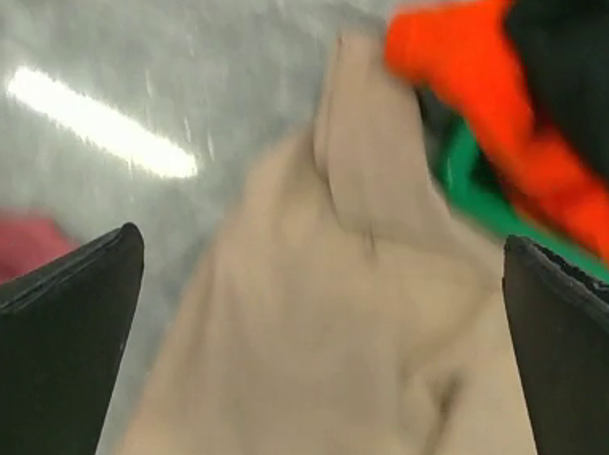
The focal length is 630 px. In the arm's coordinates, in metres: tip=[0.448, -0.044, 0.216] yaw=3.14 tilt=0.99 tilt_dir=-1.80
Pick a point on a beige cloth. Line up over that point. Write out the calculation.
Beige cloth: at (333, 406)
Spot straight below the gripper: (218, 229)
Error right in the picture ≈ 0.066 m
Error up in the picture ≈ -0.100 m
Picture right, in the arm's axes = (cos(yaw), sin(yaw)) = (cos(3.14), sin(3.14)) = (-1.000, 0.002)
Picture up, in the arm's axes = (-sin(yaw), cos(yaw)) = (-0.002, -1.000)
Move = error right * picture right + error up * picture up = 0.066 * (-1.000, 0.002) + (-0.100) * (-0.002, -1.000) = (-0.066, 0.100) m
Goal = tip + move = (0.448, -0.044) + (-0.066, 0.100) = (0.382, 0.056) m
Length of the move = sqrt((-0.066)^2 + 0.100^2) = 0.120 m
Lined up already (within 0.02 m)? 0.120 >= 0.02, so no
